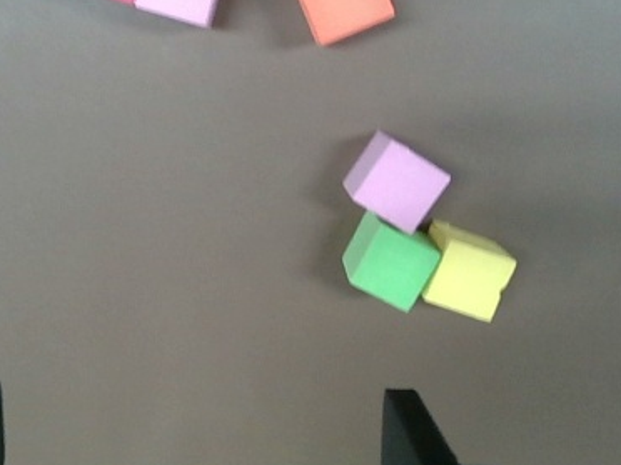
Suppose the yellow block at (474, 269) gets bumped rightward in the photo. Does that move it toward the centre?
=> no
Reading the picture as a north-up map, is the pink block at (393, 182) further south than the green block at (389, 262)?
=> no
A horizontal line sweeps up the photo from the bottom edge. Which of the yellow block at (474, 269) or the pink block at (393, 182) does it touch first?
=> the yellow block
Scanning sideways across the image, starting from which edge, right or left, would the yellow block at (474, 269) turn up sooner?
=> right
